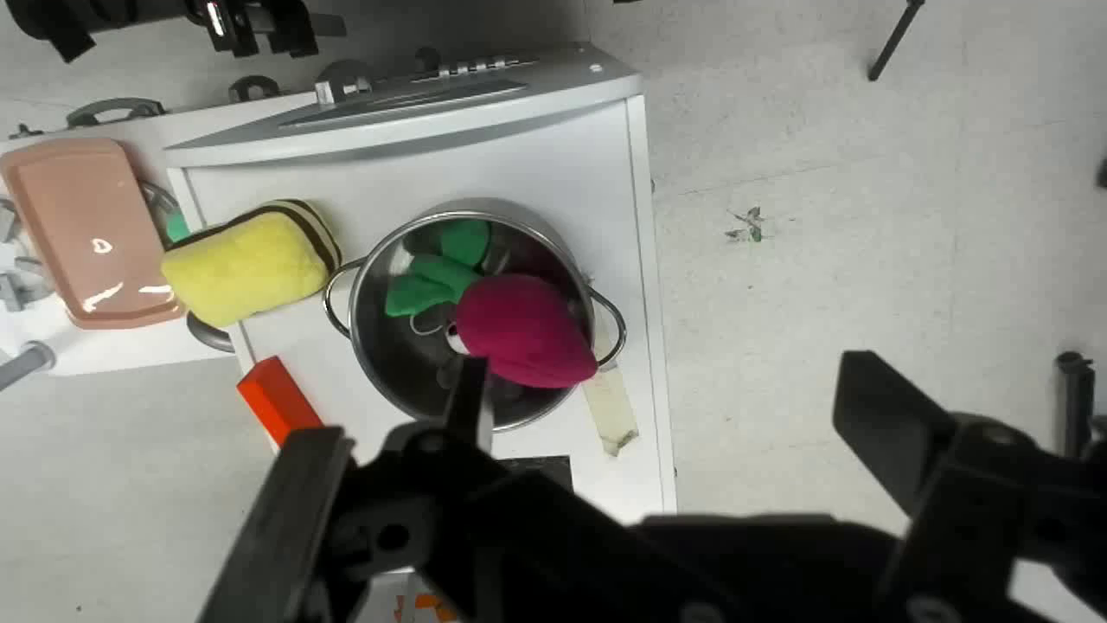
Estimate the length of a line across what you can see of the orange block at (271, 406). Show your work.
Physical span ~ 3.0 cm
Edge pixels: (256, 416), (299, 388)
Span in the image = sqrt((299 - 256)**2 + (416 - 388)**2) = 51 px
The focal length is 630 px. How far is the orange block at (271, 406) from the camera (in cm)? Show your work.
Depth = focal length * physical span / span in the image = 630 * 3.0 / 51 = 37.1 cm
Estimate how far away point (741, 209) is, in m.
1.143
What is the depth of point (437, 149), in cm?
33.0
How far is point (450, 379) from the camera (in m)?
0.353
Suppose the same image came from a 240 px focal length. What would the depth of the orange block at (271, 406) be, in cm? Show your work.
Depth = focal length * physical span / span in the image = 240 * 3.0 / 51 = 14.1 cm
